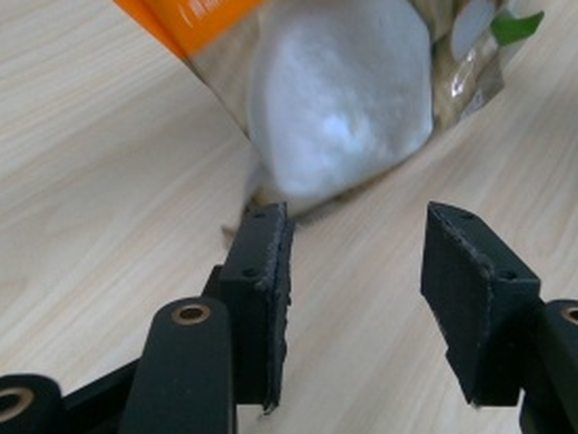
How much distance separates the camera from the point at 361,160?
176 millimetres

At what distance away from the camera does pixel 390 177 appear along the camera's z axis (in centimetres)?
22.5

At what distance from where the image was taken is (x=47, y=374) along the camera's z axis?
0.541ft

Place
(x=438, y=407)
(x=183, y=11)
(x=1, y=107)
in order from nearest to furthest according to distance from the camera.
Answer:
(x=183, y=11) < (x=438, y=407) < (x=1, y=107)

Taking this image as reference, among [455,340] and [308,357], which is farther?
[308,357]

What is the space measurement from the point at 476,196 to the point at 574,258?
5.2 centimetres

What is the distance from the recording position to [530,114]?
0.26 metres

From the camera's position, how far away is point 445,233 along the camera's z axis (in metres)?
0.09

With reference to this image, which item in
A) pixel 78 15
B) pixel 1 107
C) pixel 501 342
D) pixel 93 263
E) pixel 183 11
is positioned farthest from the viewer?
pixel 78 15

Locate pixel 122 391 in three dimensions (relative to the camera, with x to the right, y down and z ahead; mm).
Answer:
(-25, 26, 69)

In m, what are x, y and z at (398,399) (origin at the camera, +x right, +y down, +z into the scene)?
(0.040, 0.066, 0.162)

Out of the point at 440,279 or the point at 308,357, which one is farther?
the point at 308,357

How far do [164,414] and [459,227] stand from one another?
0.06 m

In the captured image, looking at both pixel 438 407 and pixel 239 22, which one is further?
pixel 438 407

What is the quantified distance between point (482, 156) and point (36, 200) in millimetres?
220

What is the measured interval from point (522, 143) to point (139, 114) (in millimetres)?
210

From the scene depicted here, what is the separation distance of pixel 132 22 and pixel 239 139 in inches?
4.97

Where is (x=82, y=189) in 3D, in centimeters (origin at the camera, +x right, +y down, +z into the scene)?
(-9.4, -1.3, 21.4)

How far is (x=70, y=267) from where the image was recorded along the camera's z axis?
190mm

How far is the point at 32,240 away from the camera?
19.7cm

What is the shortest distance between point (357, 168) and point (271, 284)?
11.2 centimetres

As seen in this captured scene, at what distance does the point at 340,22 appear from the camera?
0.14 metres

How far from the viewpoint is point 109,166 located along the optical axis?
0.728 ft
